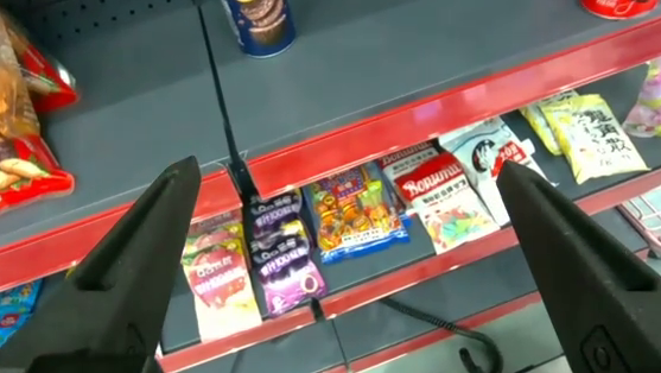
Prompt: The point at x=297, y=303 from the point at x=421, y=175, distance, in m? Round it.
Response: My estimate is 0.33 meters.

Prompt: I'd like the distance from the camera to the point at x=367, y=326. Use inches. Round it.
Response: Roughly 41 inches from the viewpoint.

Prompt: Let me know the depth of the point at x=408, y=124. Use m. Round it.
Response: The point at x=408, y=124 sits about 0.36 meters away.

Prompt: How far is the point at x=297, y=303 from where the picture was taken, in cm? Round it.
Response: It's roughly 67 centimeters from the lens.

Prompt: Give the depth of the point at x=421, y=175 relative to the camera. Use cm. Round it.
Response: About 74 centimeters from the camera.

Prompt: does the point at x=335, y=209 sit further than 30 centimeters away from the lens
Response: Yes.

